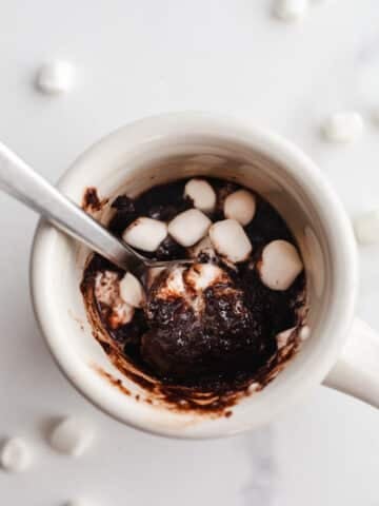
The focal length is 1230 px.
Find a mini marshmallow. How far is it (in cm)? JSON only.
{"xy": [113, 298], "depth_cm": 36.8}
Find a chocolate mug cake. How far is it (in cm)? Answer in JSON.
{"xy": [203, 295], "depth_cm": 36.2}
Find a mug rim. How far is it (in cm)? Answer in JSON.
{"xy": [264, 147], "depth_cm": 34.1}
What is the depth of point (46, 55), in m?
0.40
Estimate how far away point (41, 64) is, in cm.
40.2
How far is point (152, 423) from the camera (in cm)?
33.7
